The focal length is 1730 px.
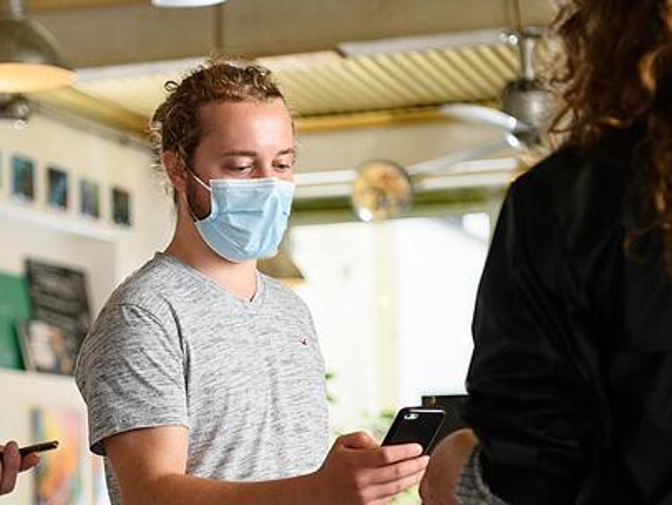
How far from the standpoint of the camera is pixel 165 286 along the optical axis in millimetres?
2471

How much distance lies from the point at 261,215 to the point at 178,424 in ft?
1.40

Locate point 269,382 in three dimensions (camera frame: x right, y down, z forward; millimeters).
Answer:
(-96, 189, 2494)

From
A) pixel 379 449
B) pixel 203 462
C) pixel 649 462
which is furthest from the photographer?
pixel 203 462

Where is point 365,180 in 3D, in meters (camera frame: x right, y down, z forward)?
(0.17, -0.41, 9.78)

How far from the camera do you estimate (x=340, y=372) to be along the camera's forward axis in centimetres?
1238

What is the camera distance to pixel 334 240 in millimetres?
12612

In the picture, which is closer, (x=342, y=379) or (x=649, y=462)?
(x=649, y=462)

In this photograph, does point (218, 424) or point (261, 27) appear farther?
point (261, 27)

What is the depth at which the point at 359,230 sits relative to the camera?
41.2ft

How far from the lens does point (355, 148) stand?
462 inches

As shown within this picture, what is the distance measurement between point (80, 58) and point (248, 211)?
614 centimetres

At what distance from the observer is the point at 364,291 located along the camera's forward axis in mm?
12408

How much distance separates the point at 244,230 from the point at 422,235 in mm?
9822

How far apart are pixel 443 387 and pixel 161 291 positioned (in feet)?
31.7

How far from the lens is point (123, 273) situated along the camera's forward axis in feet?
36.8

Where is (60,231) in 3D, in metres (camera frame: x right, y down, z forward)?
(-1.76, -0.13, 10.93)

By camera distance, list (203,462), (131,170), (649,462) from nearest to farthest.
(649,462)
(203,462)
(131,170)

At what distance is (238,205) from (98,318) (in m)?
0.27

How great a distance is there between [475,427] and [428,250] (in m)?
10.6

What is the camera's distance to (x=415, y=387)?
40.2 feet

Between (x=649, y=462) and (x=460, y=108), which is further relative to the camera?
(x=460, y=108)

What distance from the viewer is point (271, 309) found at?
102 inches
